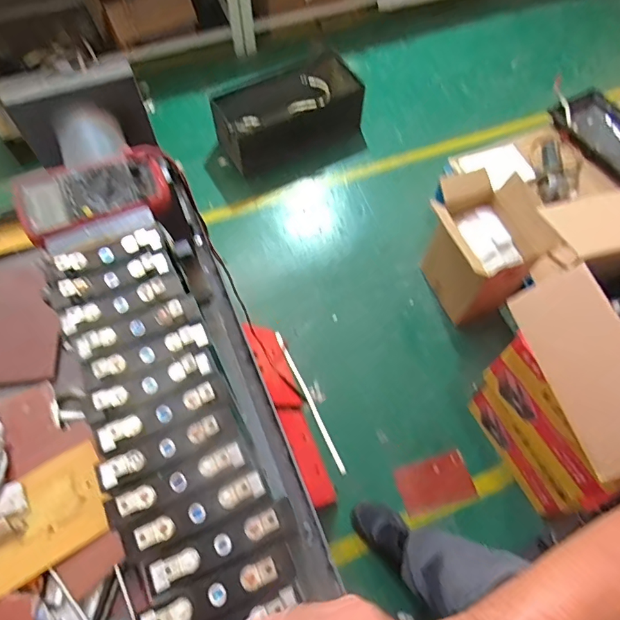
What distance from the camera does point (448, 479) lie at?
1.383 meters

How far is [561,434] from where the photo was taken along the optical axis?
1058mm

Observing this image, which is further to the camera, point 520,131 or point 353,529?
point 520,131

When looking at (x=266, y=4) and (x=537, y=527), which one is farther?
(x=266, y=4)

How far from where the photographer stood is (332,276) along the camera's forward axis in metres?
1.678

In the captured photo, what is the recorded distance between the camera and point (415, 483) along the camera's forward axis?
1.384m

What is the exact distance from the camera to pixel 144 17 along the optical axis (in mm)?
2067

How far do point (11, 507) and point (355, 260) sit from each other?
1288mm

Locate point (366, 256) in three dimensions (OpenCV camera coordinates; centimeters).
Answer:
(20.6, -19.6, 168.8)

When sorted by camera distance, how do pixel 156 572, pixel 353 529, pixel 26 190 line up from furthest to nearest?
pixel 353 529
pixel 26 190
pixel 156 572

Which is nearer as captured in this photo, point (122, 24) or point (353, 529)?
point (353, 529)

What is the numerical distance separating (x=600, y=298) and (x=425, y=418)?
31.00 inches

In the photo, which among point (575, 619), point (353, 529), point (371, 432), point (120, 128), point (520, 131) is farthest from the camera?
point (520, 131)

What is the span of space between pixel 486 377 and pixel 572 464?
0.949 ft

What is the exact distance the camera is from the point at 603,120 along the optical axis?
1.849 m

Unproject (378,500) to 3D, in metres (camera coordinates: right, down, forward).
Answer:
(0.204, 0.563, 1.362)

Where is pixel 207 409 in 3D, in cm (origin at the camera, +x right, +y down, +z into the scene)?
(-10.2, 10.0, 46.1)

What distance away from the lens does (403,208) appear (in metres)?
1.696

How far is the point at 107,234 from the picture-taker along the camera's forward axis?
559 mm

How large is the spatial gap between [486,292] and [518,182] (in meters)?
0.338

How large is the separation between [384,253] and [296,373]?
544mm

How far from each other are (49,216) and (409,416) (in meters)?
1.199

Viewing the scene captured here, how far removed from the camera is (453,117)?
6.848 ft
